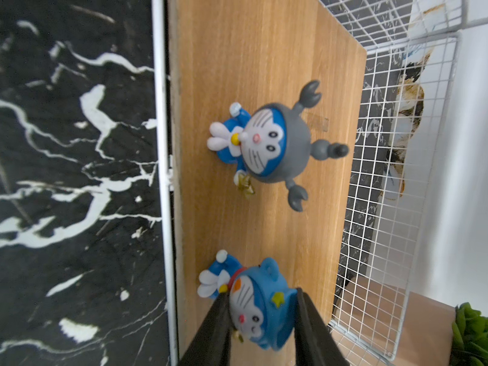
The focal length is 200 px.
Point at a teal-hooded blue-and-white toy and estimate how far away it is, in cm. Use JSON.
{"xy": [263, 299], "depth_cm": 7.7}
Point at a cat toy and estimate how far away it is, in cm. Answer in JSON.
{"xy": [263, 141], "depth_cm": 7.0}
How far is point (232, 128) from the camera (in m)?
0.093
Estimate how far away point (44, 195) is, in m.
0.069
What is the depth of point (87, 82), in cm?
7.1
